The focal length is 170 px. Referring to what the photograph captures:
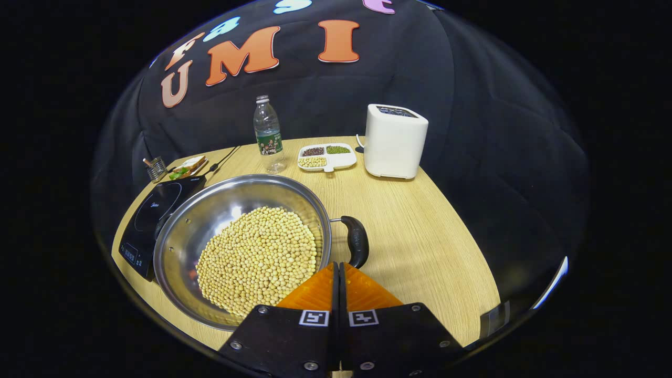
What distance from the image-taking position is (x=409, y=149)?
0.321 metres

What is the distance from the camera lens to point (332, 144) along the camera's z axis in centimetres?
52.3

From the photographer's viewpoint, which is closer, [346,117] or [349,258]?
[349,258]

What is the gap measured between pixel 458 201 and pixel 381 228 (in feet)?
2.168

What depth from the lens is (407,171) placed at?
35.7cm

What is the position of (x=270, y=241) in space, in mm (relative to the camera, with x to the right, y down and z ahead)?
(-100, 83, 230)

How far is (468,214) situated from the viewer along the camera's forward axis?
610 mm

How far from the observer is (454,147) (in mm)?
627

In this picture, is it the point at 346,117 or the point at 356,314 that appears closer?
the point at 356,314

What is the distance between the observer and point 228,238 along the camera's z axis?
0.229 m

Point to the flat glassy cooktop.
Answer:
(152, 215)

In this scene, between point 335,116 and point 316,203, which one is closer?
point 316,203

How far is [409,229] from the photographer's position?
0.257 m

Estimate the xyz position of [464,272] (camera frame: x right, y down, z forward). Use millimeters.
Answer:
(195, 137, 171)

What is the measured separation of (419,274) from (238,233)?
0.943ft

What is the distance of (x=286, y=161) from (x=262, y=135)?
13.9 centimetres

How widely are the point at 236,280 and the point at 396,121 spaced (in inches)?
16.03

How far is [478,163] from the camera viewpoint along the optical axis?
1.701 ft
